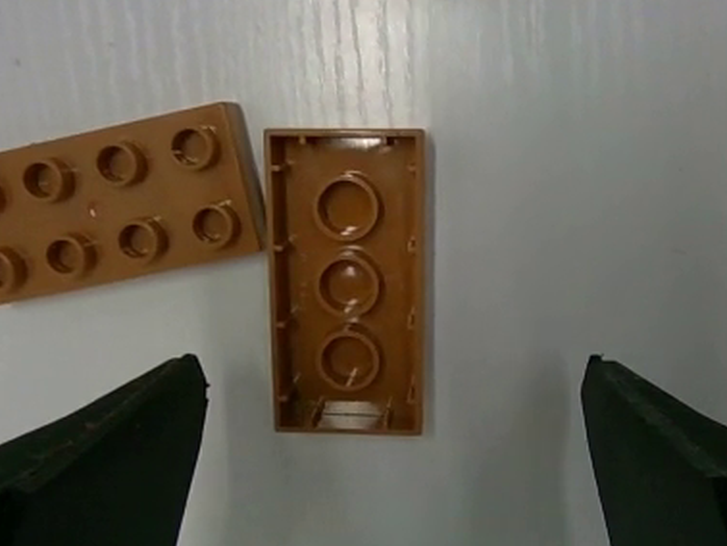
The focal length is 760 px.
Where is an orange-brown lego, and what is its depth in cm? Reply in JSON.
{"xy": [150, 195], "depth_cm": 15.5}
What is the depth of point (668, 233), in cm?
15.9
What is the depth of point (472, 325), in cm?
16.6
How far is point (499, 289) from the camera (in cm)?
16.4
